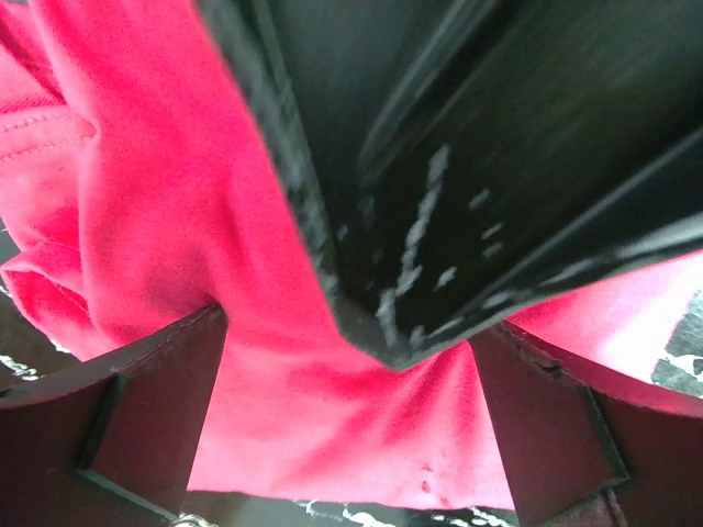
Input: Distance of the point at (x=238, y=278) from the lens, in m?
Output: 0.143m
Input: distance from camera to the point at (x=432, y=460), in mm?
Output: 180mm
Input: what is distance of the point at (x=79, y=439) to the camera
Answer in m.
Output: 0.072m
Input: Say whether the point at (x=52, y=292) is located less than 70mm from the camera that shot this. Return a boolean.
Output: False
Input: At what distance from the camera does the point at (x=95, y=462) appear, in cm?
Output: 7.6cm
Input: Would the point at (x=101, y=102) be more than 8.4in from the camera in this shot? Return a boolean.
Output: False
